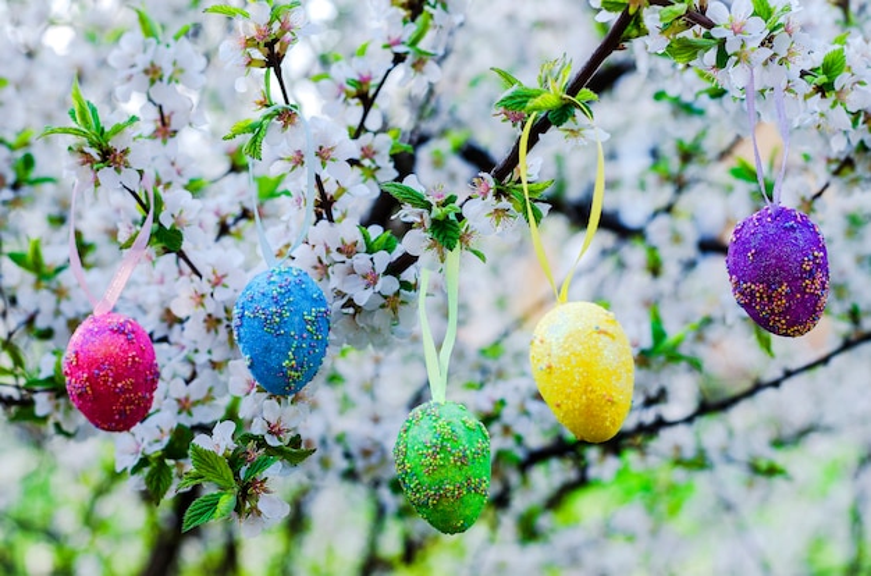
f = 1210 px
Judging true size, the larger of the ribbon loop located at (593,208) and the decorative easter egg located at (583,369) is the ribbon loop.
From one end to the other, the green ribbon located at (450,338) is roughly 5.7 cm.
The photo places the blue glitter egg located at (281,329) at a depth of 43.5 cm.
